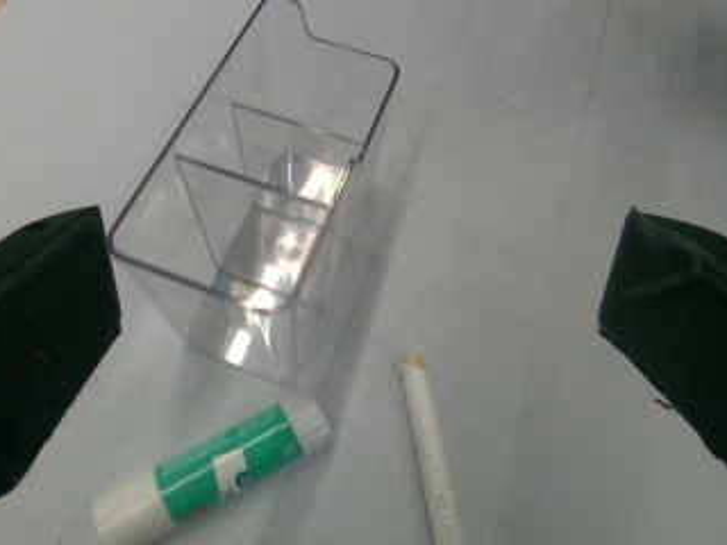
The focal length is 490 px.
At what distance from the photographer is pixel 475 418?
0.235 meters

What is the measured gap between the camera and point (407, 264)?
10.44 inches

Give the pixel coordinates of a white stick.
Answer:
[430, 443]

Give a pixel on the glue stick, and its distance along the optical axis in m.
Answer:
[214, 468], 0.191 m

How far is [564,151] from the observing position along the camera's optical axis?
0.310 m

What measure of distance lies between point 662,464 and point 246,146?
0.242m

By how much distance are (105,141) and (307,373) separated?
0.183 m

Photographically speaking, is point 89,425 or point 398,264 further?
point 398,264

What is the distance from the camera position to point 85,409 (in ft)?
0.712

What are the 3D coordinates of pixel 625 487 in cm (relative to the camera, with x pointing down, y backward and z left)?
(9.6, -22.9, -11.7)

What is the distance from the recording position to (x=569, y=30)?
35.8 centimetres

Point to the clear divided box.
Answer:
(257,194)

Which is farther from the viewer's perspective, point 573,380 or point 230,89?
point 573,380

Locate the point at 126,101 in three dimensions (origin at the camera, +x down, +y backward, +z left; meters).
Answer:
(-0.106, -0.293, 0.147)

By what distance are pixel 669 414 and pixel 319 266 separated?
0.186m

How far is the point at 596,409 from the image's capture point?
243 mm

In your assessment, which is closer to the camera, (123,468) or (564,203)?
(123,468)

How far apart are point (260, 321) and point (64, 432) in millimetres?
128

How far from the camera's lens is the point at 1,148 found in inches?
10.63

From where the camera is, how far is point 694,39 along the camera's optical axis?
365mm
